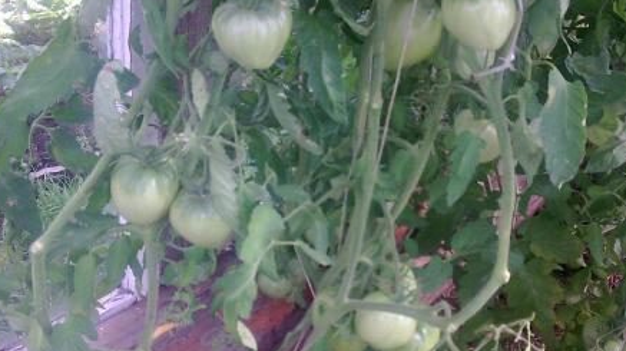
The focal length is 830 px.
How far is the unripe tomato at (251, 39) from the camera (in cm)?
72.1
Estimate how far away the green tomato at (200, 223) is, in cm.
75.9
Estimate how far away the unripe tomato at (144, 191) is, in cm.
75.4
